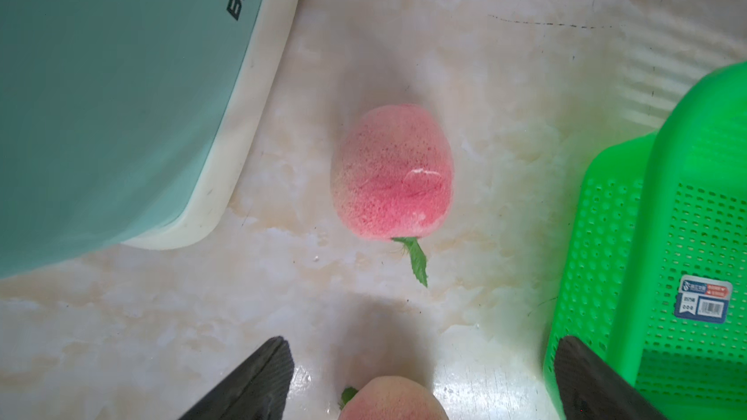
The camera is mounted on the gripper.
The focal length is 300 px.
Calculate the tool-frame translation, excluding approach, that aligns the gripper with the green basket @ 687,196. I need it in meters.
The gripper should go 0.218m right and 0.026m down.
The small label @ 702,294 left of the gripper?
no
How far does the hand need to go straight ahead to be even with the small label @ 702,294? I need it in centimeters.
Approximately 12.3cm.
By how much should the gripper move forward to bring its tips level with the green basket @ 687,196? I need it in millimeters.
Around 150mm to go.
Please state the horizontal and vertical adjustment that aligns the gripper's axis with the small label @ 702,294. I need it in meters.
The gripper should go 0.238m right and 0.099m down.
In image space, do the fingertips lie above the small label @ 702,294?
No.
